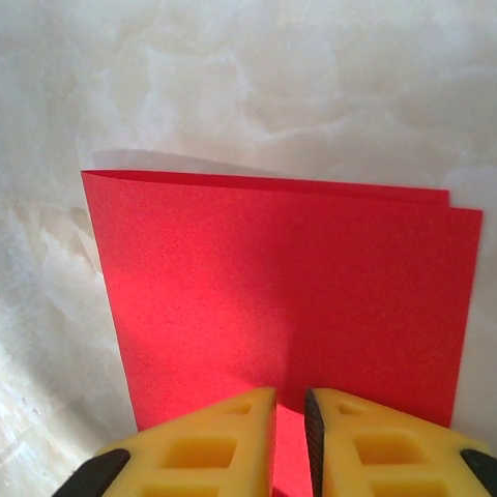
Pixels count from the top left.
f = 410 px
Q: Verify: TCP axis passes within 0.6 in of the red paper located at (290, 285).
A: nope
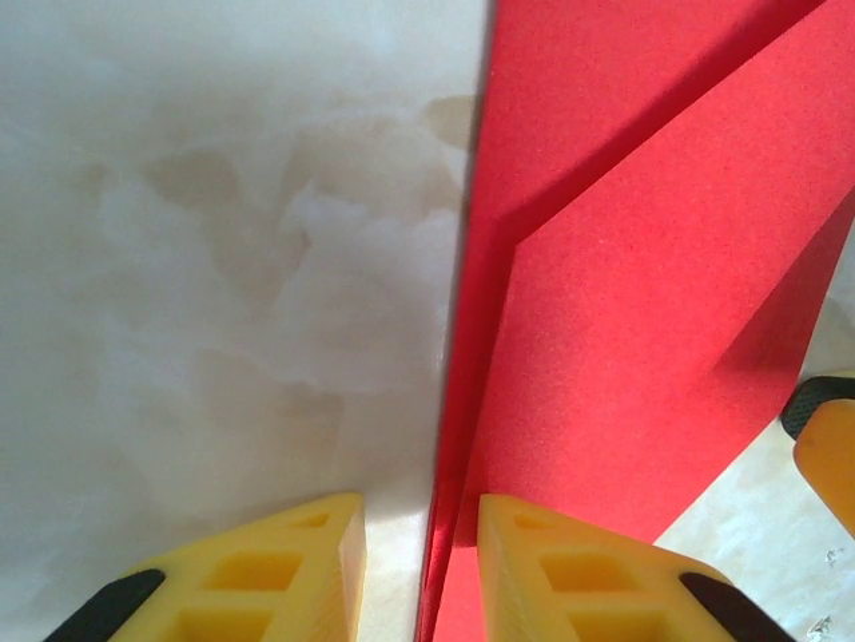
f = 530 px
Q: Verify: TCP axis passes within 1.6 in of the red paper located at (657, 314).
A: nope
